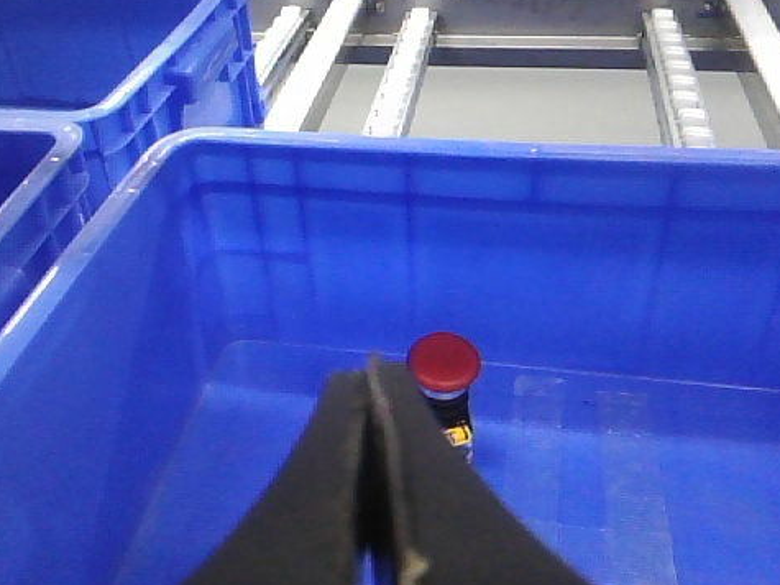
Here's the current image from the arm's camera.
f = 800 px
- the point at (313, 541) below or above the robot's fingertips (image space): Below.
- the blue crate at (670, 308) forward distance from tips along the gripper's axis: 30.7 cm.
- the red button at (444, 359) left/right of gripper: Right.
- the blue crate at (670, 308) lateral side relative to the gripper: Right.
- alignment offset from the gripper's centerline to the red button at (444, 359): Right: 4.5 cm and down: 15.0 cm.
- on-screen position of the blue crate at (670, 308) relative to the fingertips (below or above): Above.
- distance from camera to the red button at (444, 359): 42.0 cm.
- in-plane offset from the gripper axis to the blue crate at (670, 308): Right: 17.7 cm and down: 14.1 cm.
